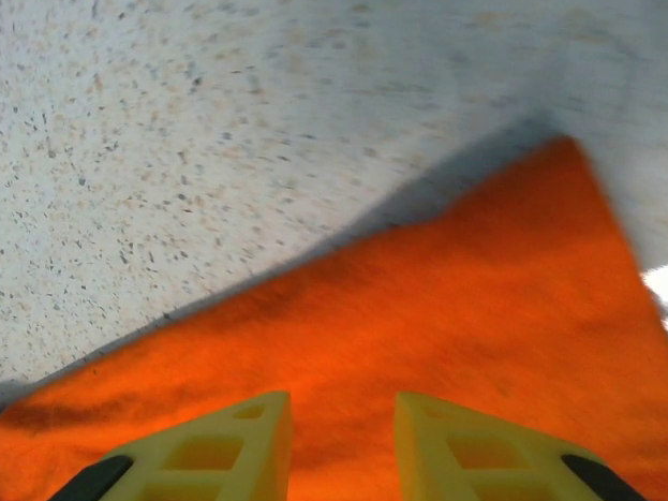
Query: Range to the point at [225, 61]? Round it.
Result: 5 in
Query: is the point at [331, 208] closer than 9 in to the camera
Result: Yes
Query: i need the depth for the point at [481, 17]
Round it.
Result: 4 in
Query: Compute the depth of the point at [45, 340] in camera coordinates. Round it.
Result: 9 in
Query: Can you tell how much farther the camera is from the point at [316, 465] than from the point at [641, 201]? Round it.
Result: 3 in
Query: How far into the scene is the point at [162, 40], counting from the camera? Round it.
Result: 6 in
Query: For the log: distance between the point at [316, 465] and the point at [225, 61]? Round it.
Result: 6 in
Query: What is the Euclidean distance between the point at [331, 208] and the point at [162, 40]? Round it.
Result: 3 in
